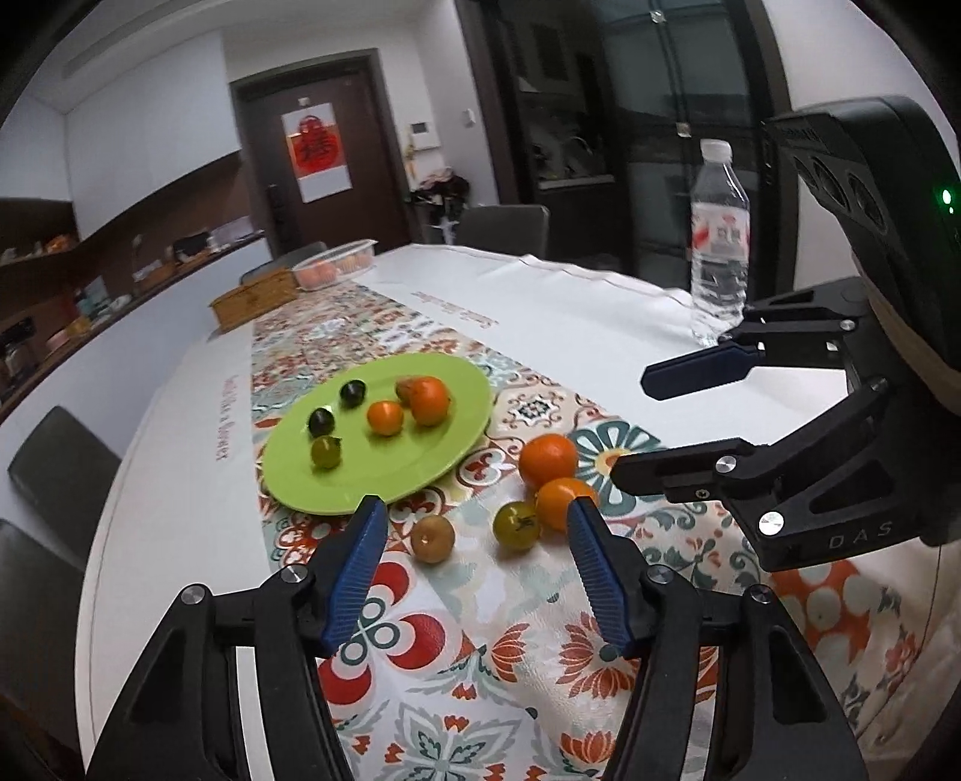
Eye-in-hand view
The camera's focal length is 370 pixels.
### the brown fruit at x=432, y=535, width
About 0.026 meters

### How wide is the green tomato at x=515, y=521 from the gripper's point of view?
About 0.027 meters

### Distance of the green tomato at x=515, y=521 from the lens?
About 0.199 meters

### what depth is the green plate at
About 0.284 meters

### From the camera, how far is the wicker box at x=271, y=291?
About 0.890 meters

